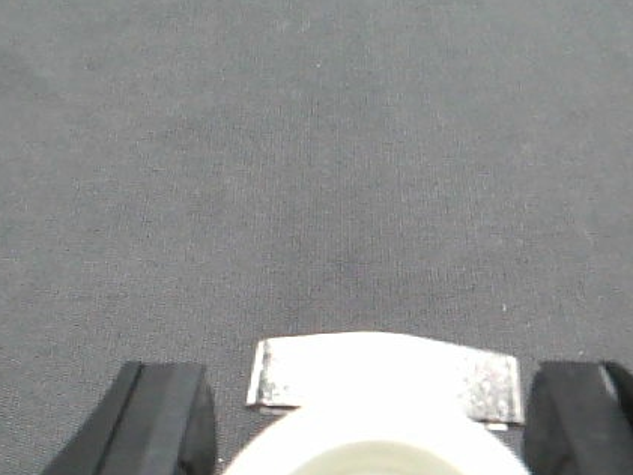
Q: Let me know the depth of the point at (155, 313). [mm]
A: I'd estimate 435 millimetres.
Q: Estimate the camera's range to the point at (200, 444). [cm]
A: Roughly 10.5 centimetres from the viewpoint.
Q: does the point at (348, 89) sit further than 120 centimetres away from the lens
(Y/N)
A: N
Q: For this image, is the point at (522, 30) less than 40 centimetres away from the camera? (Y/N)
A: N
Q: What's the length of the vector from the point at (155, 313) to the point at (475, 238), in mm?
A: approx 193 millimetres
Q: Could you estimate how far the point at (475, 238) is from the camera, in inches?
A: 17.5 inches from the camera.
